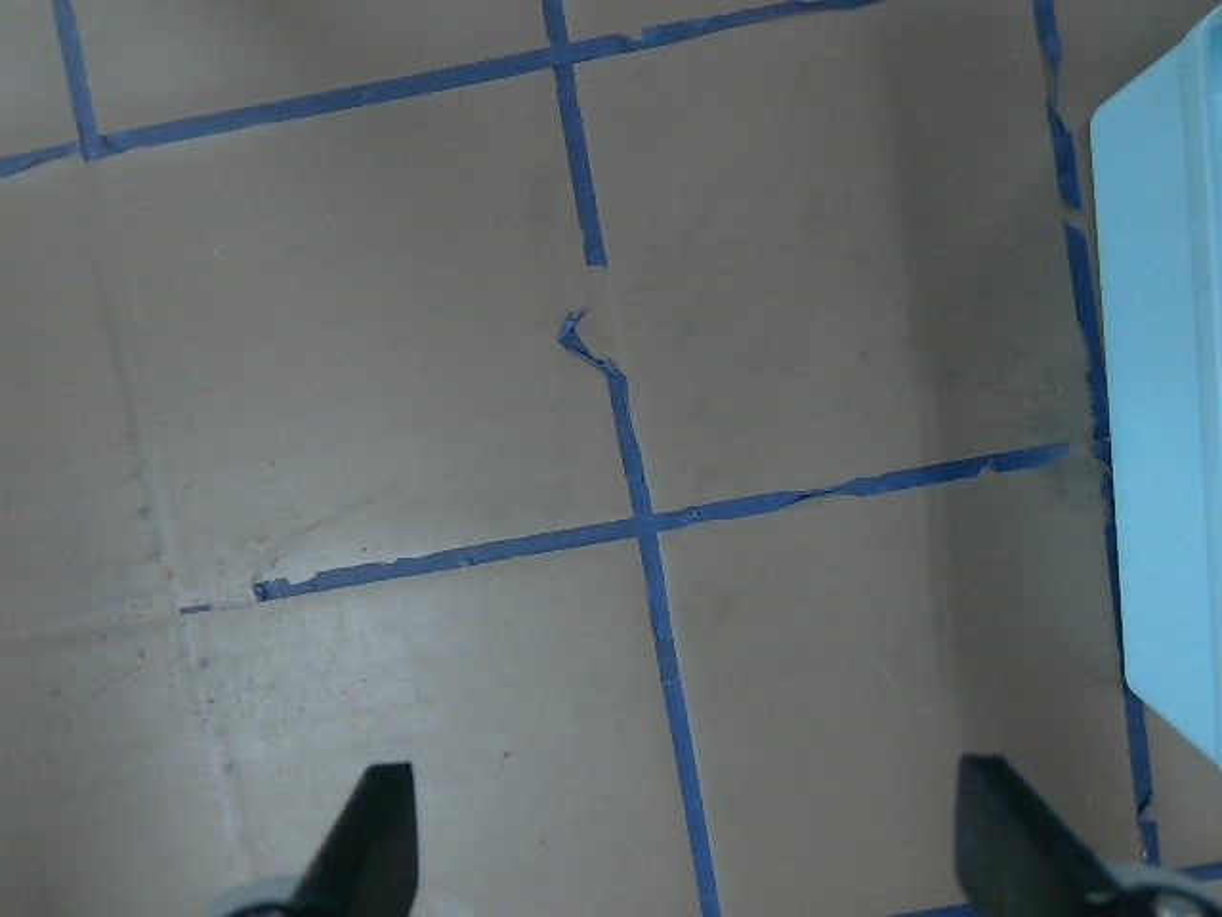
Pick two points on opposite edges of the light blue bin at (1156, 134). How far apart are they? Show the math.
Physical span ≈ 30.5 cm
Edge pixels: (1157, 62), (1157, 711)
Apparent span = 711 - 62 = 649 px
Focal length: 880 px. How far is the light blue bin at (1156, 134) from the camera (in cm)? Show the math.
Depth = focal length * physical span / apparent span = 880 * 30.5 / 649 = 41.4 cm
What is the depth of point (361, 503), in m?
0.46
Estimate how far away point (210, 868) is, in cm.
48.6
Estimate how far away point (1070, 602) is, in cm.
46.2
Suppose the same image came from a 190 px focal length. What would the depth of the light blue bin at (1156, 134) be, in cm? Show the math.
Depth = focal length * physical span / apparent span = 190 * 30.5 / 649 = 8.9 cm
